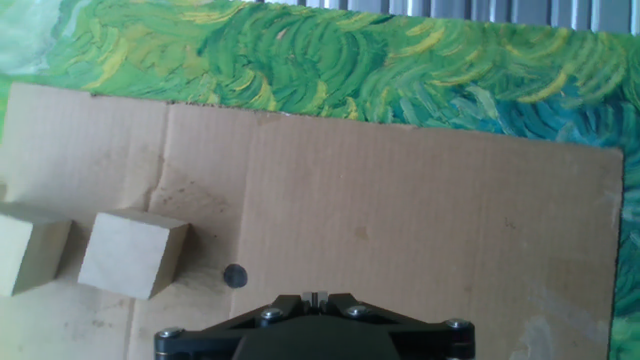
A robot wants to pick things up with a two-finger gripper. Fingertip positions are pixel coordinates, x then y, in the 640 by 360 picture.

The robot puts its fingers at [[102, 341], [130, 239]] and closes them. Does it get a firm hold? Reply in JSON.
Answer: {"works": false, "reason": "finger_hits_object"}

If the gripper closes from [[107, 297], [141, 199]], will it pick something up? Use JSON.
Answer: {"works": true}

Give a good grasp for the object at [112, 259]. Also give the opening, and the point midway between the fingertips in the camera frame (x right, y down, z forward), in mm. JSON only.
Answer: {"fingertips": [[119, 296], [164, 209]], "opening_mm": 82, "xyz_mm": [-154, 65, 386]}

